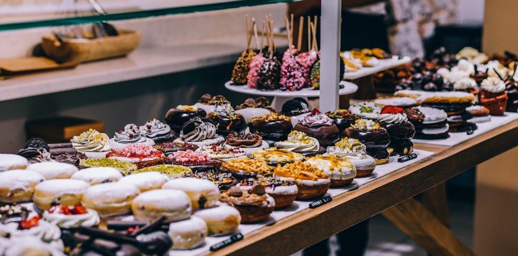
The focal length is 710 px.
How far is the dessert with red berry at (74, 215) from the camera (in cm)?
163.3
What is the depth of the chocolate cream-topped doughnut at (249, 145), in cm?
243.0
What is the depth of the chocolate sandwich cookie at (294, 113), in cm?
278.7
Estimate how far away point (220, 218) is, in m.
1.735
